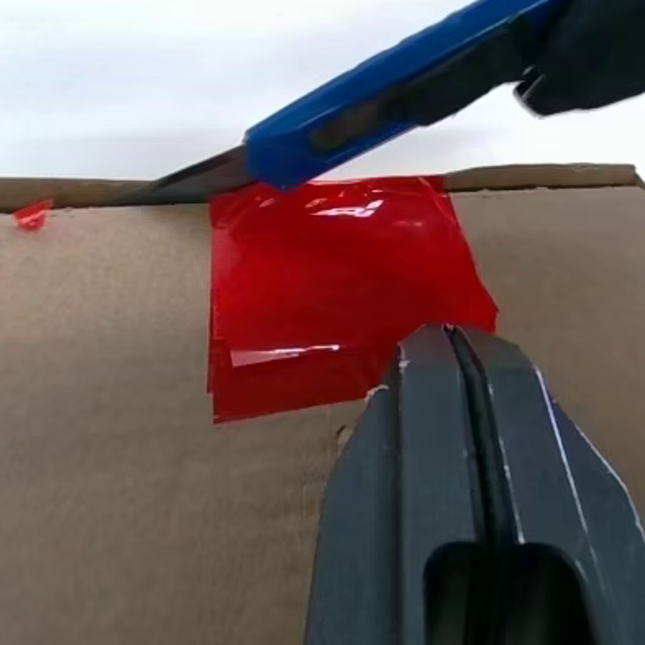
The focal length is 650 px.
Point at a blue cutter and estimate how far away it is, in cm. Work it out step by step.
Location: (350, 115)
Opposite edges: (362, 62), (402, 134)
Span in the image = sqrt((402 - 362)^2 + (134 - 62)^2) = 82 px
Actual span ≈ 1.4 cm
Distance = focal length * actual span / span in the image = 650 * 1.4 / 82 = 11.1 cm
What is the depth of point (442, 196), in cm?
13.4
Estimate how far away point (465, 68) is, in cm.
10.5
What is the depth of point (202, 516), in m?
0.088
